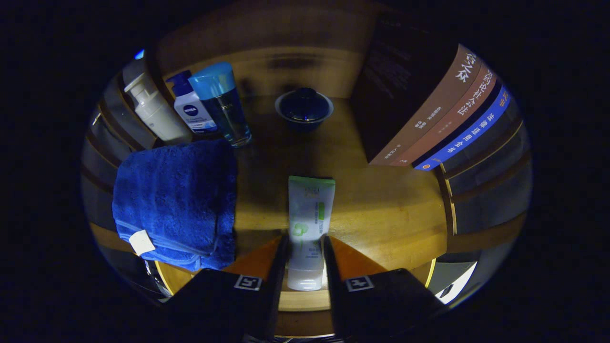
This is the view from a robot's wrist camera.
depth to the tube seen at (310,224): 0.163 metres
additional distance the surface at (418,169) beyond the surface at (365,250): 0.051 metres
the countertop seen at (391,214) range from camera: 0.185 metres
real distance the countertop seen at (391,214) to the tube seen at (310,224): 0.112 metres
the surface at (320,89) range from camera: 0.238 metres
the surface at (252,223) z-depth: 0.168 metres
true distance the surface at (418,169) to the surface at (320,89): 0.235 metres
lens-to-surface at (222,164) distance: 0.150 metres
